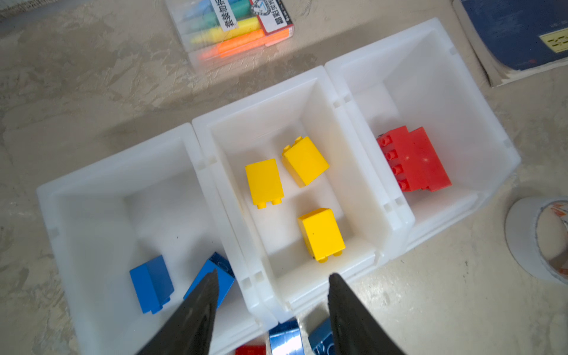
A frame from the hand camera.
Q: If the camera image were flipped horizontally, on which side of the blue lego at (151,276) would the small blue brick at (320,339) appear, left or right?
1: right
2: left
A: 2
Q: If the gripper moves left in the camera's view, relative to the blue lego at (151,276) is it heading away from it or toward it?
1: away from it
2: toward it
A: 2
